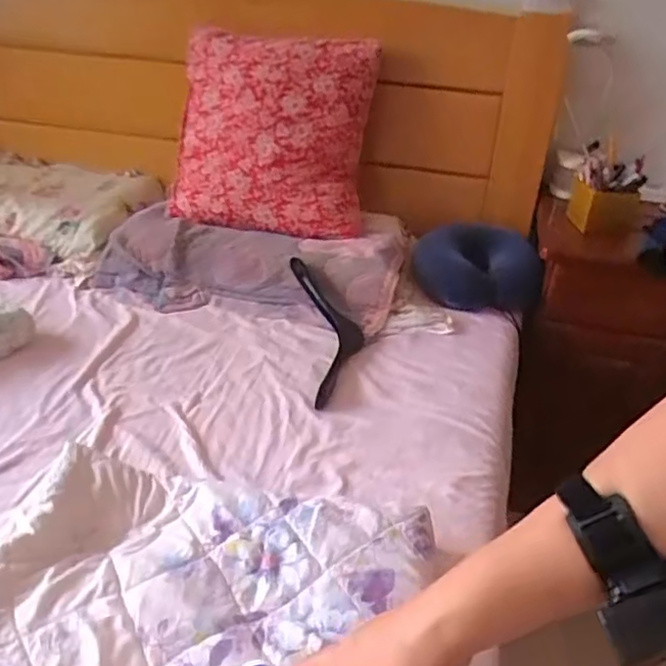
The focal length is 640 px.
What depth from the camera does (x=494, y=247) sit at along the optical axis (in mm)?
1538

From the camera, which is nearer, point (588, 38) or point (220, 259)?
point (588, 38)

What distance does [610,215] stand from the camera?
1.340 metres

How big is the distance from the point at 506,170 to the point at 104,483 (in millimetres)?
1124

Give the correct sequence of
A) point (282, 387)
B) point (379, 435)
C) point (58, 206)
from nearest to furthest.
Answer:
point (379, 435) < point (282, 387) < point (58, 206)

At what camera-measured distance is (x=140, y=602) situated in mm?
685

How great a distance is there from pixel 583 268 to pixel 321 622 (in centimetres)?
87.9

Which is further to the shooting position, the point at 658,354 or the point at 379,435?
the point at 658,354

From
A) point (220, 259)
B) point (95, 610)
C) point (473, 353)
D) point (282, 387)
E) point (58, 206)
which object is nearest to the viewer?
point (95, 610)

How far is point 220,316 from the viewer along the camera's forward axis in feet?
4.458

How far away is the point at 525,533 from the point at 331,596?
360 mm

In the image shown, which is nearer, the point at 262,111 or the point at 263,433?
the point at 263,433

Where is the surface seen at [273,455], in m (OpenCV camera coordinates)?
(-0.095, 0.194, 1.016)

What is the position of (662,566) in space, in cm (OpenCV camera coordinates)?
(18.6, 13.2, 36.2)

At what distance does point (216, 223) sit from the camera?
1.572 metres

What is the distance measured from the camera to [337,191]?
1.495 metres

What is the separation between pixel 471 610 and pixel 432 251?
118.8cm

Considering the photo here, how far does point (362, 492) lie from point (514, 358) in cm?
51.2

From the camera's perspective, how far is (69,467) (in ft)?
2.708

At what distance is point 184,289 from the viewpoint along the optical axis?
4.730 ft

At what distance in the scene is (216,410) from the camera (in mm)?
1081

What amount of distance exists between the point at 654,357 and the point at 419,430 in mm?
570

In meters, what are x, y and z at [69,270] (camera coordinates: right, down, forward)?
(-0.632, -0.151, 1.539)
